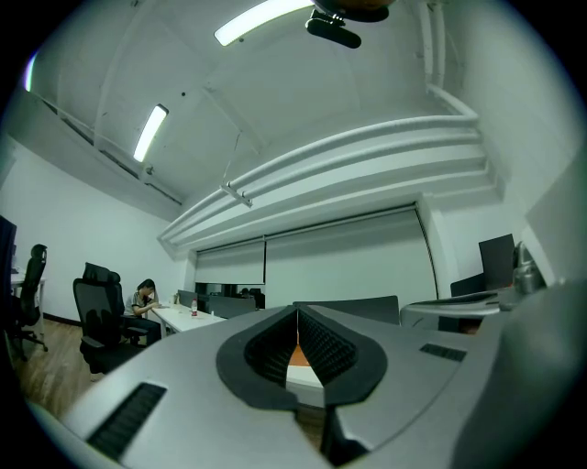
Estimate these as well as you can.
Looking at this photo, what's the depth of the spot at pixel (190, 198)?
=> ~3.009 metres
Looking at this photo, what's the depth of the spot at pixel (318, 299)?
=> ~1.299 metres
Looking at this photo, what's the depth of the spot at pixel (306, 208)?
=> ~1.448 metres
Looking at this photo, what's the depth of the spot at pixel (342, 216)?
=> ~1.404 metres
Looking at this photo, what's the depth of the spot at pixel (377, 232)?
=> ~1.238 metres
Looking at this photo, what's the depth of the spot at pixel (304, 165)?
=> ~1.498 metres
